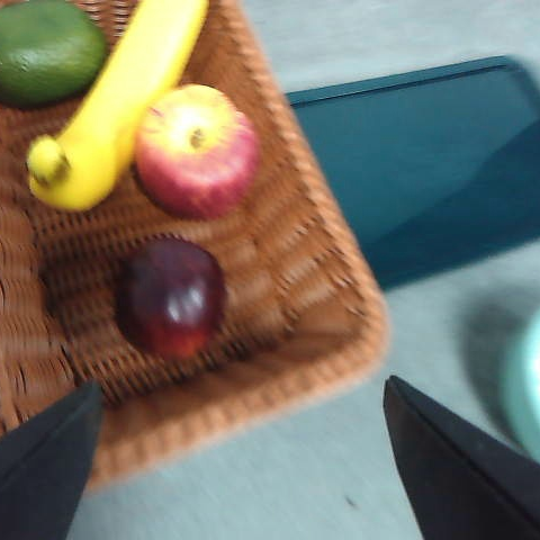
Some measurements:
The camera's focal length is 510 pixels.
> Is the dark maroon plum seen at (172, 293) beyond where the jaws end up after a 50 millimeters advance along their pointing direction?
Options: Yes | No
Yes
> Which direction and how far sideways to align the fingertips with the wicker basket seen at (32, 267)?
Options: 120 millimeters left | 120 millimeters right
120 millimeters left
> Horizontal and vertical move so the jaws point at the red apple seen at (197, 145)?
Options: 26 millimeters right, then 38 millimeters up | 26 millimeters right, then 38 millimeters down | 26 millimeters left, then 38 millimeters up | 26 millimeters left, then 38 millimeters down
26 millimeters left, then 38 millimeters up
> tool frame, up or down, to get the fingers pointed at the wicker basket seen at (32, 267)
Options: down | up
down
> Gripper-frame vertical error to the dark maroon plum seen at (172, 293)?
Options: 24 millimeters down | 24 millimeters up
24 millimeters down
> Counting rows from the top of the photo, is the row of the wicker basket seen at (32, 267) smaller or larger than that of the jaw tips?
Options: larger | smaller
smaller
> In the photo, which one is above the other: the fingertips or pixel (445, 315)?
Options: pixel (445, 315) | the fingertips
pixel (445, 315)
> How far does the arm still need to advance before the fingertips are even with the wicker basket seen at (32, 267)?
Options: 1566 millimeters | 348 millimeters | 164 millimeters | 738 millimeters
164 millimeters
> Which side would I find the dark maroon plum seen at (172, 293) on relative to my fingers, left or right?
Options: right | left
left
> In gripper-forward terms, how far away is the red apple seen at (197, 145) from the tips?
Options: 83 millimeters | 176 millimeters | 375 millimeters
176 millimeters
